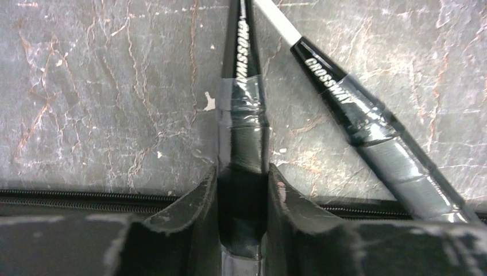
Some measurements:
what's the side-to-side gap from the fingers to the zip at x=146, y=204
Answer:
My estimate is 6.4 centimetres left.
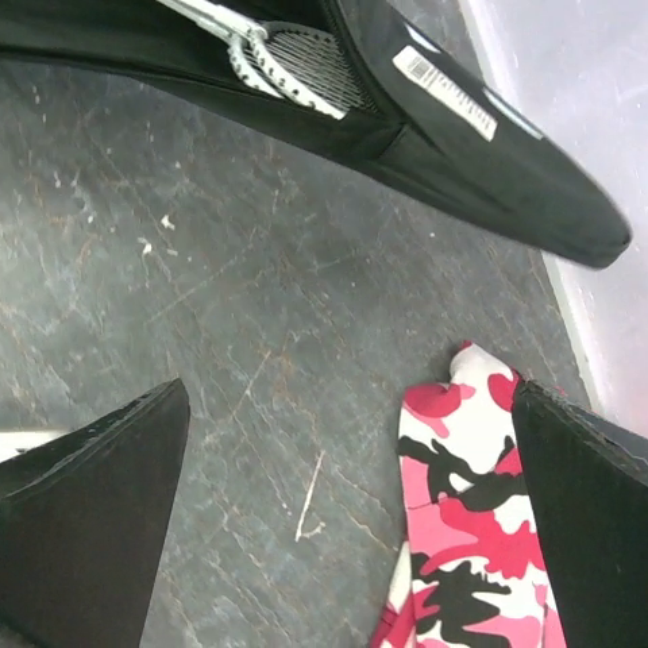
what's the side-to-side gap from the fingers to the racket bag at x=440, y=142
Answer:
My estimate is 4.1 centimetres right.
